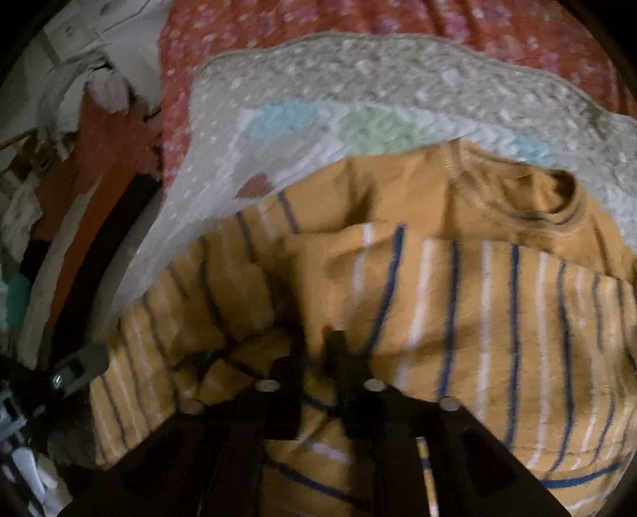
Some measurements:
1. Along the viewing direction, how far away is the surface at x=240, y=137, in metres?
0.280 m
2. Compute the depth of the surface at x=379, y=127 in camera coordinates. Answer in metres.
0.208 m
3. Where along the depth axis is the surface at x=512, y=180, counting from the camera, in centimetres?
14.5 cm
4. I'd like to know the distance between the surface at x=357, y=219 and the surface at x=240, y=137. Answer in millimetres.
212 mm
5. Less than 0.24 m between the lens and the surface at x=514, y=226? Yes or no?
yes
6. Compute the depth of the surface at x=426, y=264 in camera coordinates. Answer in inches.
5.4 in
